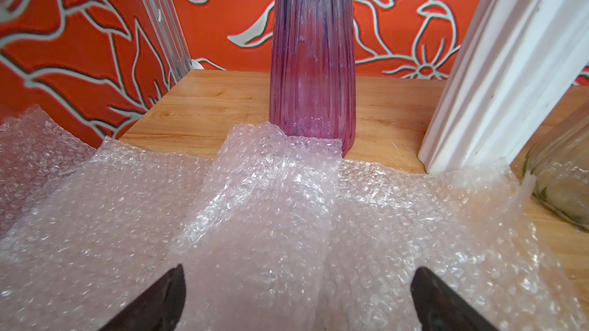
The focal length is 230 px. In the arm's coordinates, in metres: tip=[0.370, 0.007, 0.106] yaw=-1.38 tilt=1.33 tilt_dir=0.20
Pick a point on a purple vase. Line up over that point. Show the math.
Purple vase: pixel (311, 61)
Spot straight below the gripper: (302, 329)
Gap right in the image ≈ 0.010 m
Gap up in the image ≈ 0.154 m
Image right, in the arm's axes = (cos(yaw), sin(yaw)) = (cos(-1.38), sin(-1.38)) = (0.190, -0.982)
Image up, in the arm's axes = (-sin(yaw), cos(yaw)) = (0.982, 0.190)
Move = gap right × image right + gap up × image up = 0.010 × (0.190, -0.982) + 0.154 × (0.982, 0.190) = (0.153, 0.019) m
Goal = tip + move = (0.370, 0.007) + (0.153, 0.019) = (0.523, 0.026) m
Length of the move = √(0.153² + 0.019²) = 0.154 m
Already lined up (within 0.02 m)? 0.154 ≥ 0.02, so no
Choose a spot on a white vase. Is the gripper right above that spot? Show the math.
White vase: pixel (510, 61)
Spot straight below the gripper: (302, 329)
Gap right in the image ≈ 0.152 m
Gap up in the image ≈ 0.123 m
Image right, in the arm's axes = (cos(yaw), sin(yaw)) = (cos(-1.38), sin(-1.38)) = (0.190, -0.982)
Image up, in the arm's axes = (-sin(yaw), cos(yaw)) = (0.982, 0.190)
Move = gap right × image right + gap up × image up = 0.152 × (0.190, -0.982) + 0.123 × (0.982, 0.190) = (0.150, -0.126) m
Goal = tip + move = (0.370, 0.007) + (0.150, -0.126) = (0.520, -0.119) m
Length of the move = √(0.150² + (-0.126)²) = 0.196 m
Lined up (within 0.02 m)? 0.196 ≥ 0.02, so no
